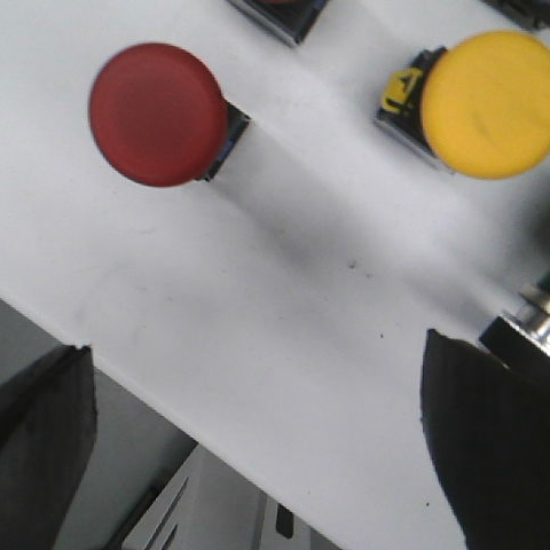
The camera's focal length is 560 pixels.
Relative to the camera, the red button seen at (157, 102) sits at a depth of 15 cm.
The red button seen at (157, 102) is roughly 4 cm across.
